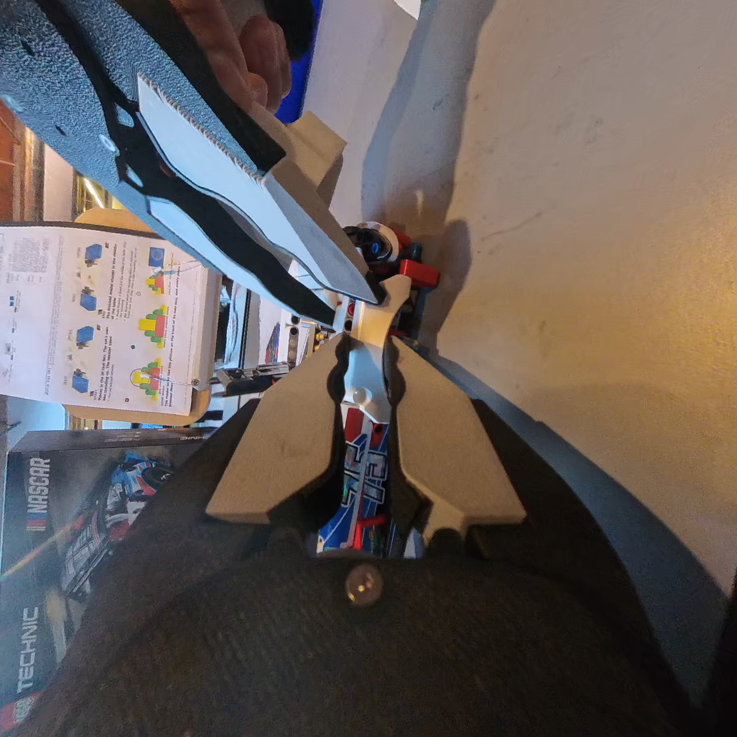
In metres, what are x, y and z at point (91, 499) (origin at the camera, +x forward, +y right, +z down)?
(0.401, -0.358, 0.170)

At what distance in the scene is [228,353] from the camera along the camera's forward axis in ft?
2.16

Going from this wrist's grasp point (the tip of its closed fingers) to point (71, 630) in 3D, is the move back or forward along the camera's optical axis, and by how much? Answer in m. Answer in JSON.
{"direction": "forward", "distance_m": 0.262}

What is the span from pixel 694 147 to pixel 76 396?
70.3 cm

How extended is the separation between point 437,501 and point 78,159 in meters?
0.19

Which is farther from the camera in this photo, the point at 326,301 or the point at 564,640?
the point at 326,301

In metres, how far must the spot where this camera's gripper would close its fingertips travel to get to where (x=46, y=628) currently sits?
0.60

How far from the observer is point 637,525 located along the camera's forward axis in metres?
0.09

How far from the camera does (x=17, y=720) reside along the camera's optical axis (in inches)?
15.61

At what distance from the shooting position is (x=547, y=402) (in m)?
0.11

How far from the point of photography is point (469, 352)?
143mm

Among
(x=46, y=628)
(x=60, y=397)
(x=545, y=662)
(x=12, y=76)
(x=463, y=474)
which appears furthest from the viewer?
(x=60, y=397)

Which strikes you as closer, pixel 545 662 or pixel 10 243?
pixel 545 662

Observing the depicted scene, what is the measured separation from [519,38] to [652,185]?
0.10 meters

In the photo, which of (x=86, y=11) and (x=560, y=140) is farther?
(x=560, y=140)

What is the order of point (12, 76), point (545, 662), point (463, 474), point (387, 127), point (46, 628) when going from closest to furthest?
point (545, 662) < point (463, 474) < point (12, 76) < point (387, 127) < point (46, 628)

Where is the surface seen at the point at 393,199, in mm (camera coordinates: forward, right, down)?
(201, 16, -110)

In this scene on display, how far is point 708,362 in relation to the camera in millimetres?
79

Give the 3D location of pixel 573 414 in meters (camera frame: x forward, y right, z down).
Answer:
(0.105, 0.070, 0.016)

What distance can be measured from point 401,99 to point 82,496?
54.9cm

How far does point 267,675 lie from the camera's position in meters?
0.04

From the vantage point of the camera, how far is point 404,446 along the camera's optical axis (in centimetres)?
7.9

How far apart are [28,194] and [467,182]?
7.64 meters

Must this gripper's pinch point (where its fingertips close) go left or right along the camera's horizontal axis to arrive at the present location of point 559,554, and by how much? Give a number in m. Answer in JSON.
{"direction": "right", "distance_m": 0.036}

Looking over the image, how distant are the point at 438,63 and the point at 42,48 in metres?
0.18

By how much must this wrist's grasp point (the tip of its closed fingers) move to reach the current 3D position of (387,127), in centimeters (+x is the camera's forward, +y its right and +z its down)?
(6.0, 1.4, -15.0)

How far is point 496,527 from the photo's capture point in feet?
0.20
